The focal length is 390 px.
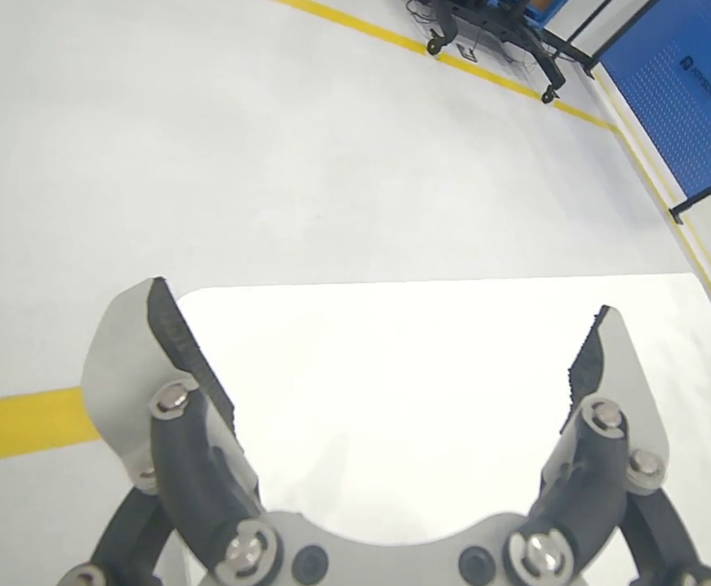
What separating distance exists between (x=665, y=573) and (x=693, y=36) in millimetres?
3922

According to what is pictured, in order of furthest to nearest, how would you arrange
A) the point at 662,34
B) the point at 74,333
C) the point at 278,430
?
1. the point at 662,34
2. the point at 74,333
3. the point at 278,430

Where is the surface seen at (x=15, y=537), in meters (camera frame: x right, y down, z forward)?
(-0.531, 0.380, 0.617)

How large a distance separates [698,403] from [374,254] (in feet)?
2.805

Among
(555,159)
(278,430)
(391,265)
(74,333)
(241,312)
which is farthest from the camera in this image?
(555,159)

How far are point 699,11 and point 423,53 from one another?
237.5cm

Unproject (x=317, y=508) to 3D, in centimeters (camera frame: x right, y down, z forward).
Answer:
(-2.3, 13.0, 23.7)

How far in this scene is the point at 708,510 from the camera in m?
0.455

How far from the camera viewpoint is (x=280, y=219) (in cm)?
109.1

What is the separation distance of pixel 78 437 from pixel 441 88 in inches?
73.85

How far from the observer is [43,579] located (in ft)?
1.997

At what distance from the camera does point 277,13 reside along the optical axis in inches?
58.76

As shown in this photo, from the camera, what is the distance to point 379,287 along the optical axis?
340mm

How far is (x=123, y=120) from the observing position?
1009 millimetres

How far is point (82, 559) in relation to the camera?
0.640 m

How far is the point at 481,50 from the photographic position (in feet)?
7.417

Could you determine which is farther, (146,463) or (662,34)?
(662,34)

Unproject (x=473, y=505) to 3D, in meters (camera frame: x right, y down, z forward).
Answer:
(0.088, 0.160, 0.283)

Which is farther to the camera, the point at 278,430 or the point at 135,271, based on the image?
the point at 135,271

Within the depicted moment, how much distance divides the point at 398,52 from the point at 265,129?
97.0cm

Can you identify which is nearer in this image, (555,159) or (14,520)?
(14,520)

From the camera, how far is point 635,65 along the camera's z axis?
284.5 centimetres

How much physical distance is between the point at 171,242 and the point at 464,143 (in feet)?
4.293
